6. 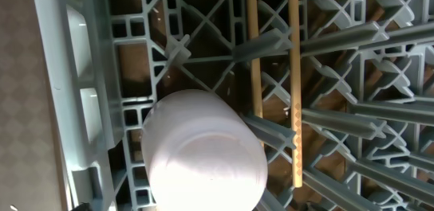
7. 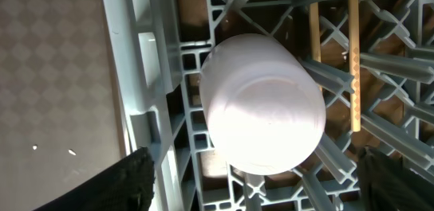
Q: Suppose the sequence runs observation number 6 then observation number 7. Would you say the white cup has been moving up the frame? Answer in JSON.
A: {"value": "yes"}
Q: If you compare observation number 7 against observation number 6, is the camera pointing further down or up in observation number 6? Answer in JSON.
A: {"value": "up"}
